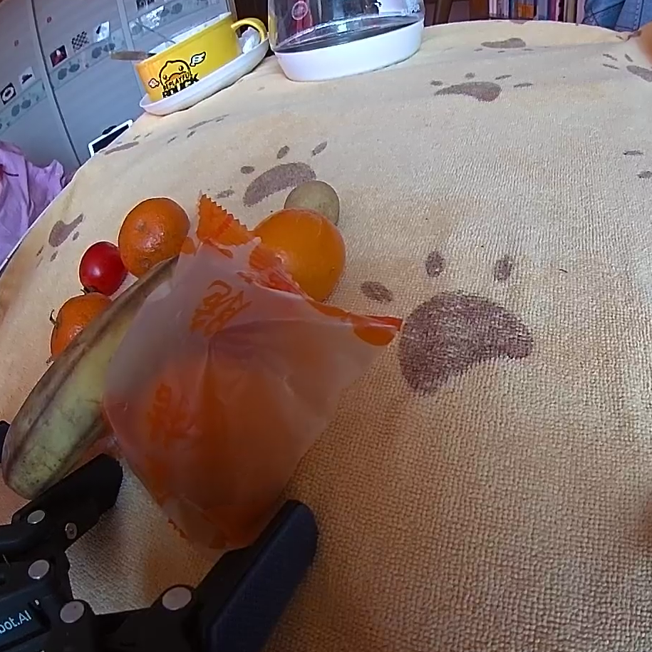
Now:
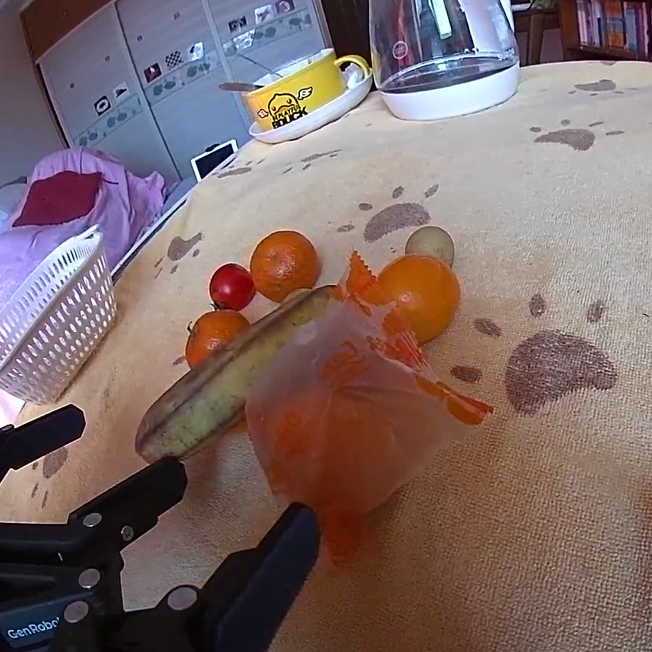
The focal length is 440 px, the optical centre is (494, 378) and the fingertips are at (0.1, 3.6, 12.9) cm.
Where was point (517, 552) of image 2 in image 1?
[427, 567]
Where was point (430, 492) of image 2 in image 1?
[315, 497]
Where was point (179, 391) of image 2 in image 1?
[33, 403]
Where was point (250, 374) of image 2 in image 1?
[108, 366]
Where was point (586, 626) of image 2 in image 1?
out of view
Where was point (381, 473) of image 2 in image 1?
[253, 472]
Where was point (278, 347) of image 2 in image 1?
[131, 325]
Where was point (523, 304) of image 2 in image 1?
[418, 263]
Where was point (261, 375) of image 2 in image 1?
[118, 359]
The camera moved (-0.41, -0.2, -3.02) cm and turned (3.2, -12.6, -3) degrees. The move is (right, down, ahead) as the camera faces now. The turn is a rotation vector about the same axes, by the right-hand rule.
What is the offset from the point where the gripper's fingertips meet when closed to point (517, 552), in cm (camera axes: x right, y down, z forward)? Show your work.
In image 1: (427, 567)
Lens distortion: large, but it mostly cancels out here
With the camera's turn undone = (427, 567) rotated by (-3.2, 12.6, 3) degrees = (513, 593)
Shift in y = 593 - 552 = 41 px
Pixels from centre = 593 - 378 = 215 px
Depth = (focal length * move down - pixels from centre * move ahead) / shift = (440 * (-0.2) - 215 * (-3.02)) / 41 = (-88 - (-649.3)) / 41 = 561.3 / 41 = 13.7 cm
Right of the camera ≈ 0.8 cm
Down from the camera ≈ 5.8 cm
From the fingertips = (right, down, depth) - fingertips = (0.8, 5.8, 13.7) - (0.1, 3.6, 12.9) = (0.7, 2.2, 0.8) cm
Between the fingers? no
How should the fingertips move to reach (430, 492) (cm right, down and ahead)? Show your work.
In image 1: (315, 497)
Lens distortion: too large to triangulate
Depth ≈ 15.0 cm
Right of the camera ≈ -2.3 cm
Down from the camera ≈ 4.0 cm
From the fingertips = (right, down, depth) - fingertips = (-2.3, 4.0, 15.0) - (0.1, 3.6, 12.9) = (-2.4, 0.4, 2.1) cm
Between the fingers? no
